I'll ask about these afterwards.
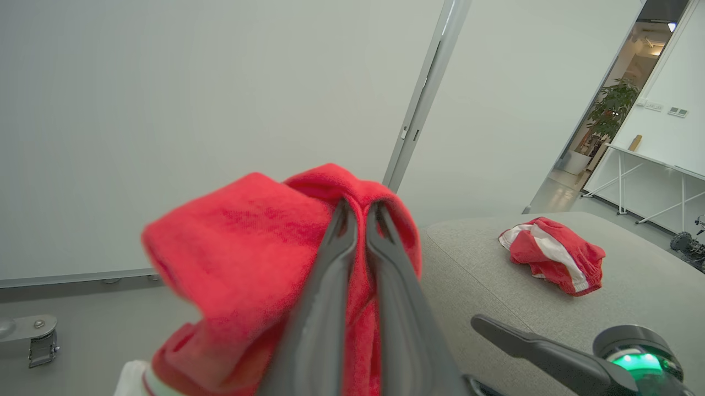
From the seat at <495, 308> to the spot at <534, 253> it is 120 millimetres.
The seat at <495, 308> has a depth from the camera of 436 millimetres.
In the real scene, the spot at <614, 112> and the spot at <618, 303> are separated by 4050 millimetres, point to point.
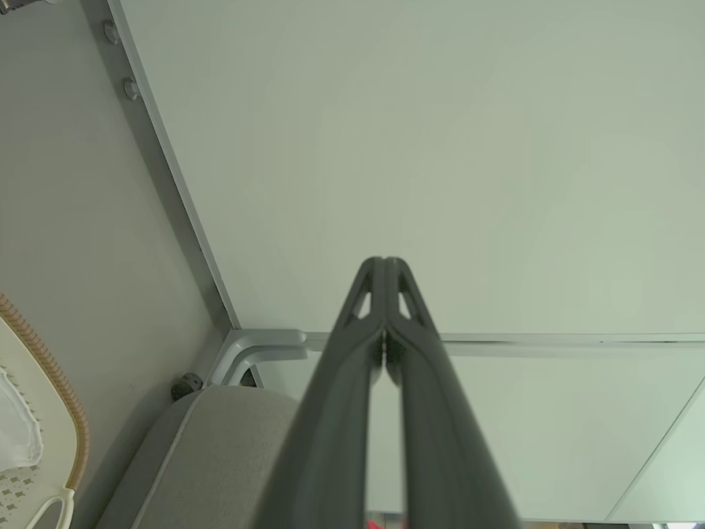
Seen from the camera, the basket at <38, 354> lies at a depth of 373 millimetres.
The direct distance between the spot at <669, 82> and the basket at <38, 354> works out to 826 millimetres.
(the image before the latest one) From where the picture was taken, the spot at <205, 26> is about 430 millimetres away.
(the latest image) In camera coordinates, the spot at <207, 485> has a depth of 580 millimetres.
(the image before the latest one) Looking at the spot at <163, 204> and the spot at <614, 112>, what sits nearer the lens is the spot at <163, 204>.
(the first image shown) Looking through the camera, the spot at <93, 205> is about 476 millimetres away.
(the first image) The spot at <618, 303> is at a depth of 460 millimetres.
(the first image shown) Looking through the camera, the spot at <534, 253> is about 460 millimetres away.
